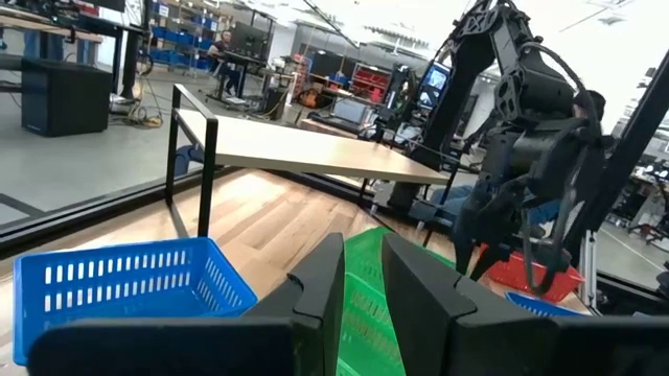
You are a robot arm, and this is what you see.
pointing at the green basket at pixel (370,356): required horizontal and vertical move
In centimetres, please.
Answer: right by 2.3, down by 21.7
sideways and vertical correction to aim the gripper at the blue basket at pixel (170,278)? In centimetres, please.
Answer: left by 17.7, down by 14.2
Distance the end effector must still advance to draw even with the blue basket at pixel (170,278)? In centimetres, please. Number only.
Answer: 19.0
